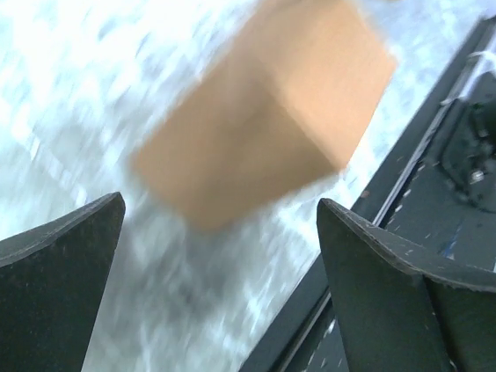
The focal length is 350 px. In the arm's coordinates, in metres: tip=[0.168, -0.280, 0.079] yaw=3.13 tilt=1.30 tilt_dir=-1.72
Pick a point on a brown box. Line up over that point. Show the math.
Brown box: at (275, 119)
Going straight down, the gripper lands at: (173, 231)
Offset right in the picture ≈ 0.006 m
Offset up in the picture ≈ 0.025 m
Picture right, in the arm's axes = (cos(yaw), sin(yaw)) = (cos(3.13), sin(3.13)) = (-1.000, 0.012)
Picture up, in the arm's axes = (-sin(yaw), cos(yaw)) = (-0.012, -1.000)
Move = offset right × picture right + offset up × picture up = 0.006 × (-1.000, 0.012) + 0.025 × (-0.012, -1.000) = (-0.006, -0.025) m
Target = tip + move = (0.168, -0.280) + (-0.006, -0.025) = (0.162, -0.305) m
Distance to move = √((-0.006)² + (-0.025)²) = 0.026 m
Lined up to begin with (within 0.02 m)? 0.026 ≥ 0.02, so no
